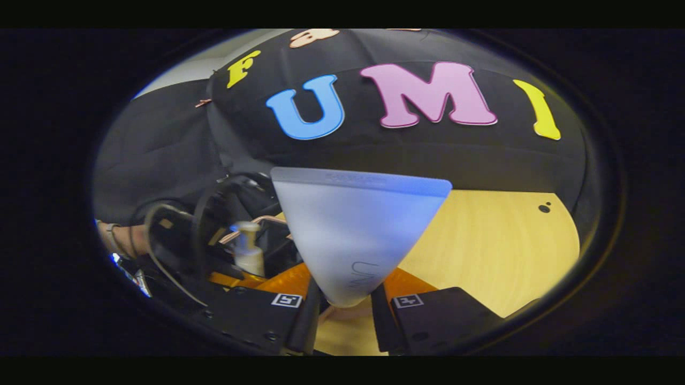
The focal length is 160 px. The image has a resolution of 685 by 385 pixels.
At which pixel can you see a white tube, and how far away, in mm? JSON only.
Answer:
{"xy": [359, 230], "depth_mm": 60}

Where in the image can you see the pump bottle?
[249, 248]

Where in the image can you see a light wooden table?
(492, 251)

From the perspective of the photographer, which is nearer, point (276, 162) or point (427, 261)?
point (427, 261)

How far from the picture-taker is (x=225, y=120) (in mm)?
489

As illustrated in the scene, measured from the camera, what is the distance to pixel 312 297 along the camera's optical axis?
0.08 metres

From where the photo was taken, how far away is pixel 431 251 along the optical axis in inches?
12.11

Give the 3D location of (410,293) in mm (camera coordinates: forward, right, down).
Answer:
(79, 43, 63)

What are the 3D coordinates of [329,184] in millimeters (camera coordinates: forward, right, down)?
(50, -4, -7)

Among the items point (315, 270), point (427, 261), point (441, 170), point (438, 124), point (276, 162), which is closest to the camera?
point (315, 270)

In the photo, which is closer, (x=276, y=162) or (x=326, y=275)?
(x=326, y=275)

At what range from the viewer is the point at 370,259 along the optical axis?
0.07 metres

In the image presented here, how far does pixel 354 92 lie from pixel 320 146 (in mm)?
288

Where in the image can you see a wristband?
(111, 236)

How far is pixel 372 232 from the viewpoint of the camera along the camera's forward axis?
60mm

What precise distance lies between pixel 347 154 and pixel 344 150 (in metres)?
0.02

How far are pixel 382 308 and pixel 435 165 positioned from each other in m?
0.57

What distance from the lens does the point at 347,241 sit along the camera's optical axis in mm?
64

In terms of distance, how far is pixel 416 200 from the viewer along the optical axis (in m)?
0.05

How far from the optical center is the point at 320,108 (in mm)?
488
